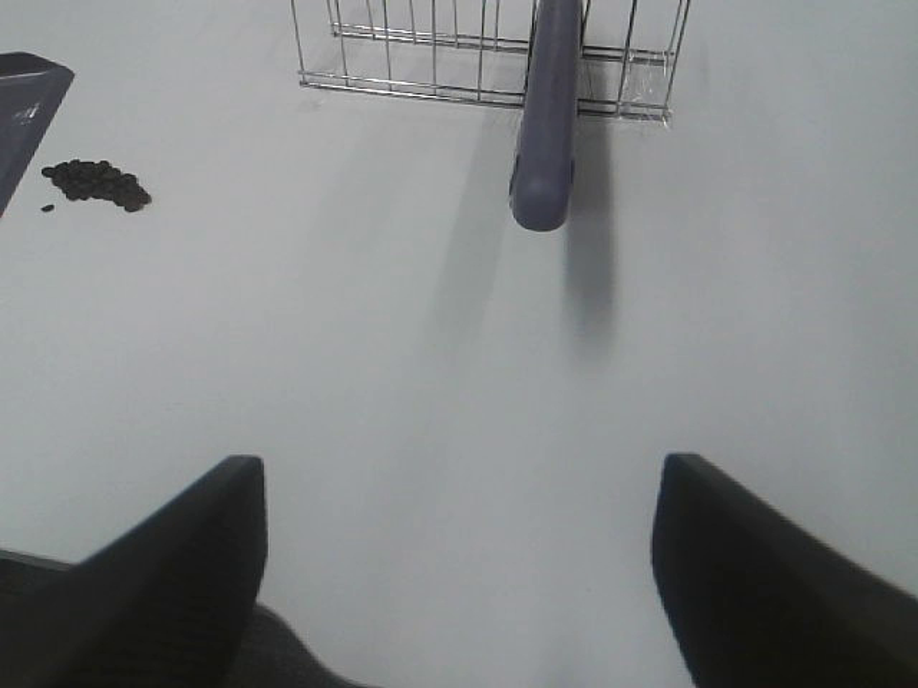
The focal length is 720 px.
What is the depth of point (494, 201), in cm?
50.2
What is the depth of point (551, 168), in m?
0.310
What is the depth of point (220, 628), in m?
0.099
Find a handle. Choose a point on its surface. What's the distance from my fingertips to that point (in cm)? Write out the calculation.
Where the fingertips would meet: pixel (460, 505), depth ≈ 12.0 cm
Handle: pixel (542, 168), depth ≈ 31.0 cm
Ahead = object depth − fingertip depth = 31.0 − 12.0 = 19.0 cm
Right of the fingertips ≈ 3.6 cm
Down from the fingertips ≈ -9.7 cm
Straight-line distance = √(ahead² + right² + down²) = √(19.0² + 3.6² + (-9.7)²) = 21.6 cm
